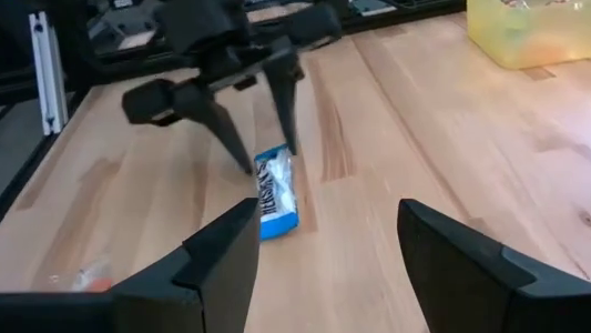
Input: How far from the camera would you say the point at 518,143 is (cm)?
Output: I'd estimate 28.7 centimetres.
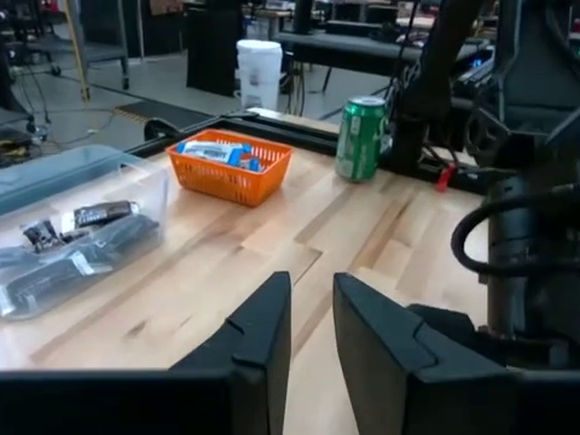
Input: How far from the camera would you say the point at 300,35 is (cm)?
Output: I'd estimate 107.1 centimetres.
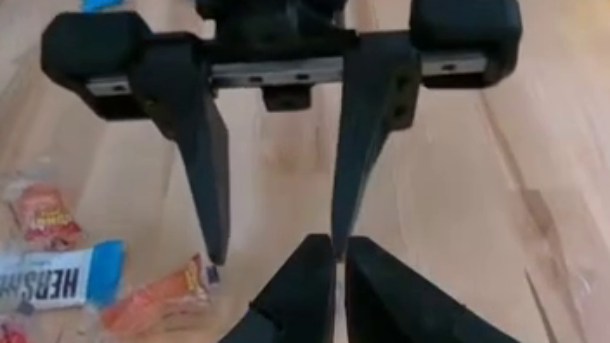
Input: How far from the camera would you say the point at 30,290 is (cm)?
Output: I'd estimate 24.7 centimetres.
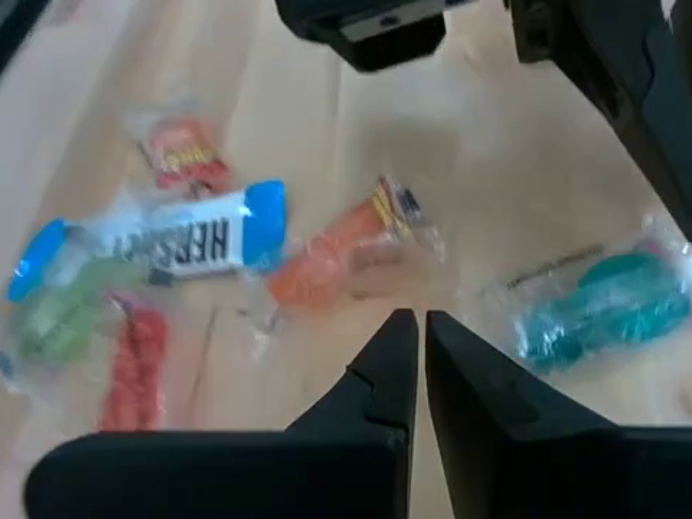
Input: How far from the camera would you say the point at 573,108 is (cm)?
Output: I'd estimate 16.1 centimetres.
